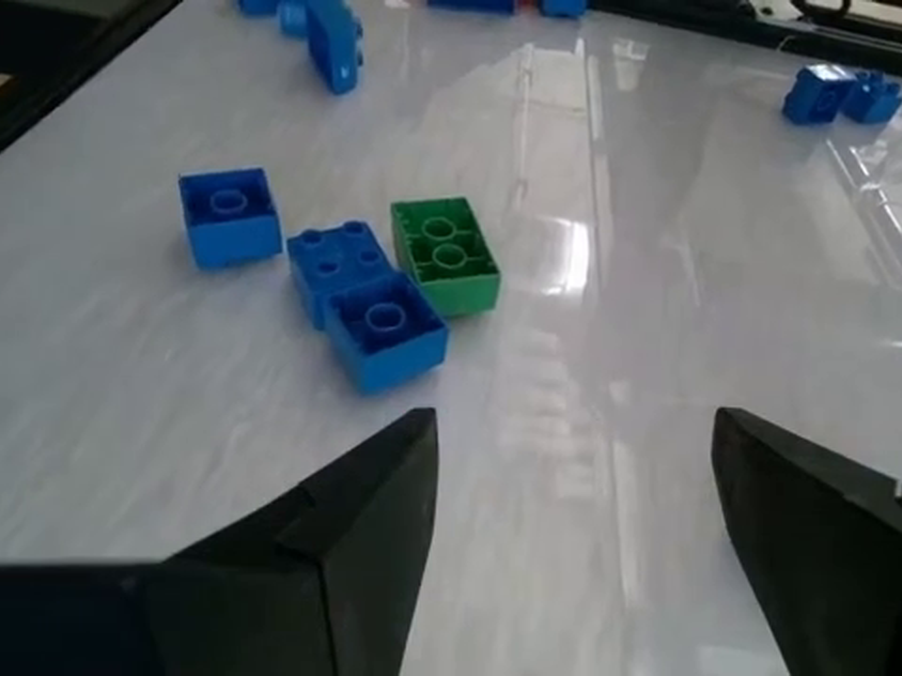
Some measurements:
how much do i slide the jaws over and up or down so they're lined up on the blue two-by-several brick at x=337, y=256
Roughly is fine.

Left: 73 millimetres, up: 4 millimetres

how much do i slide the jaws over and up or down so they're lined up on the green block at x=442, y=252
Roughly is fine.

Left: 36 millimetres, up: 3 millimetres

how much do i slide the jaws over and up or down so they're lined up on the long blue block at x=333, y=27
Roughly is fine.

Left: 103 millimetres, up: 95 millimetres

Distance the end effector must still advance to come level with the long blue block at x=333, y=27? Roughly is fine.

256 millimetres

In gripper-forward terms, how far away is the green block at x=442, y=252 from the tips? Roughly is fine.

133 millimetres

The blue two-by-several brick at x=337, y=256: how far in front of the fingers, along the direction the hand points? Roughly is fine.

122 millimetres

